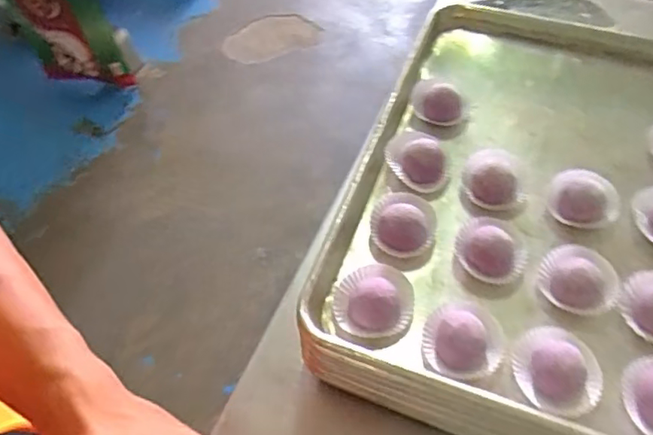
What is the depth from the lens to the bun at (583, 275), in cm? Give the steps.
Edge pixels: (537, 281), (618, 281)
Actual span parallel to the image plane ≈ 6.3 cm
Span in pixels = 618 - 537 = 81 px
Focal length ≈ 560 px
Distance from the camera = focal length × actual span / span in pixels = 560 × 6.3 / 81 = 43.6 cm
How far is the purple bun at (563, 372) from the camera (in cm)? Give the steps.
Edge pixels: (558, 327), (558, 416)
Actual span parallel to the image plane ≈ 6.2 cm
Span in pixels = 416 - 327 = 89 px
Distance from the camera = focal length × actual span / span in pixels = 560 × 6.2 / 89 = 39.0 cm
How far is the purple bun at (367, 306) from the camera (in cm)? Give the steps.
Edge pixels: (373, 263), (374, 349)
Actual span parallel to the image plane ≈ 6.5 cm
Span in pixels = √((374 - 373)² + (349 - 263)²) = 86 px
Distance from the camera = focal length × actual span / span in pixels = 560 × 6.5 / 86 = 42.3 cm
